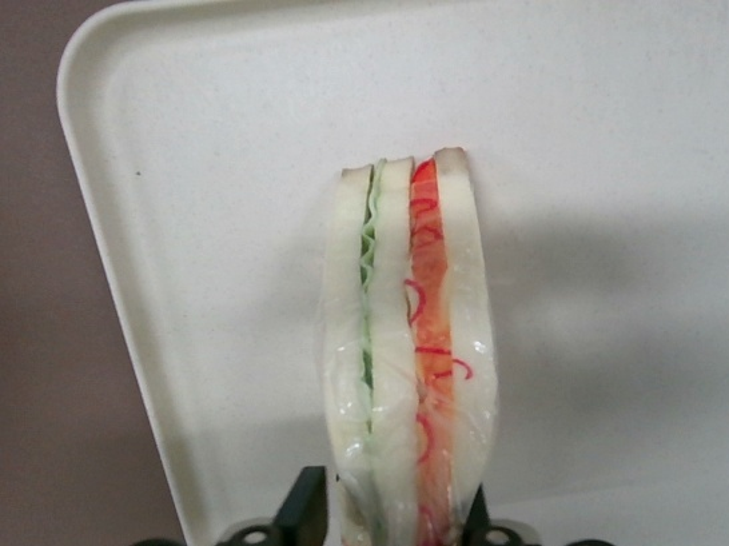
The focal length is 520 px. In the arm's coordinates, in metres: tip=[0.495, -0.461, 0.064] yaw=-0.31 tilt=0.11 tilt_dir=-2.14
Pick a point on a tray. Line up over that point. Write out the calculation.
Tray: pixel (666, 200)
Spot straight below the gripper: (392, 493)
Gap right in the picture ≈ 0.100 m
Gap up in the picture ≈ 0.087 m
Picture right, in the arm's axes = (cos(yaw), sin(yaw)) = (cos(-0.31), sin(-0.31)) = (0.952, -0.305)
Picture up, in the arm's axes = (-sin(yaw), cos(yaw)) = (0.305, 0.952)
Move = gap right × picture right + gap up × picture up = 0.100 × (0.952, -0.305) + 0.087 × (0.305, 0.952) = (0.122, 0.052) m
Goal = tip + move = (0.495, -0.461) + (0.122, 0.052) = (0.617, -0.409) m
Length of the move = √(0.122² + 0.052²) = 0.133 m
Already lined up (within 0.02 m)? 0.133 ≥ 0.02, so no
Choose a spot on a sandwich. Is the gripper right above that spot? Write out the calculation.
Sandwich: pixel (407, 349)
Spot straight below the gripper: (392, 493)
Gap right in the picture ≈ 0.007 m
Gap up in the picture ≈ 0.051 m
Picture right, in the arm's axes = (cos(yaw), sin(yaw)) = (cos(-0.31), sin(-0.31)) = (0.952, -0.305)
Picture up, in the arm's axes = (-sin(yaw), cos(yaw)) = (0.305, 0.952)
Move = gap right × picture right + gap up × picture up = 0.007 × (0.952, -0.305) + 0.051 × (0.305, 0.952) = (0.022, 0.046) m
Goal = tip + move = (0.495, -0.461) + (0.022, 0.046) = (0.517, -0.415) m
Length of the move = √(0.022² + 0.046²) = 0.051 m
Lined up (within 0.02 m)? 0.051 ≥ 0.02, so no
